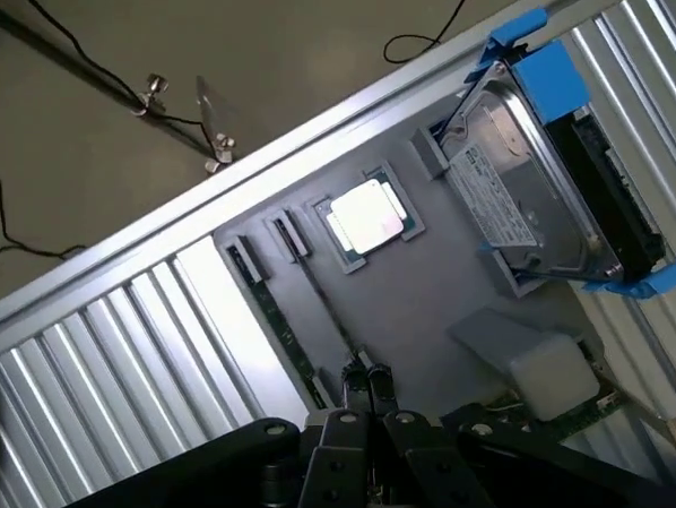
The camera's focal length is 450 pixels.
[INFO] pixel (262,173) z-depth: 0.329 metres.
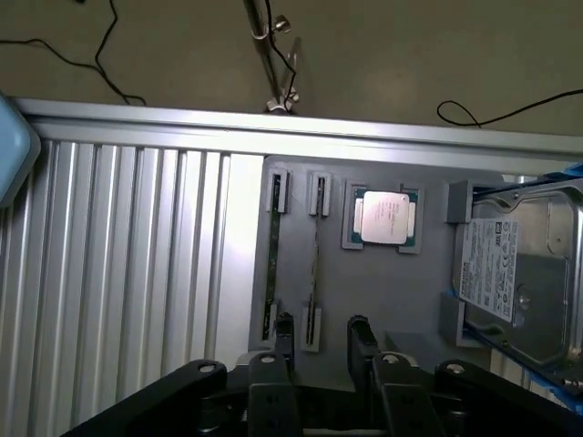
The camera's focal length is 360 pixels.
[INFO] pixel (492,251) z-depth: 0.234 metres.
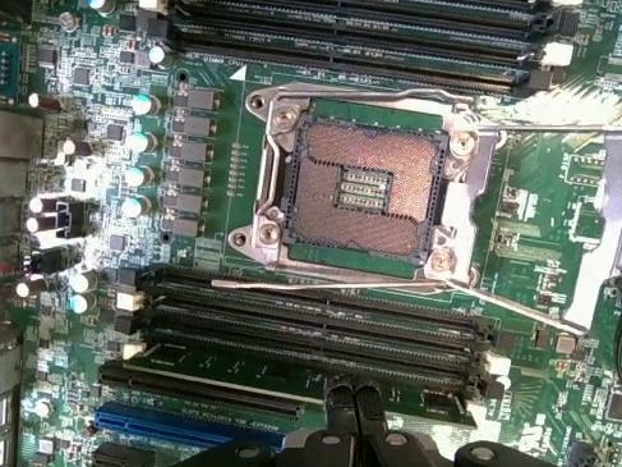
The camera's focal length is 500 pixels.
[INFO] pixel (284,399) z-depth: 0.210 metres.
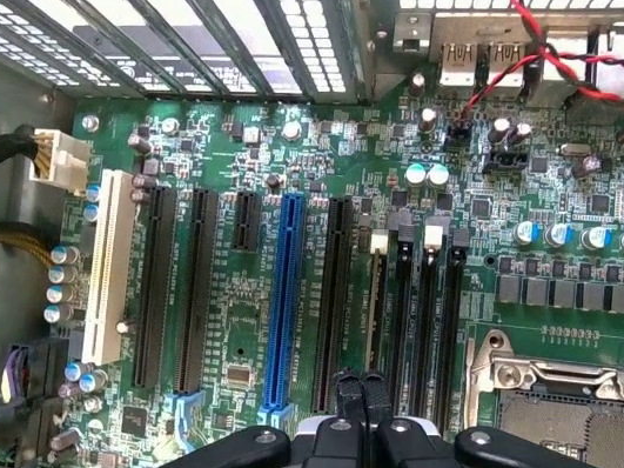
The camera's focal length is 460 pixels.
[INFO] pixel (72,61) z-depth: 0.190 metres.
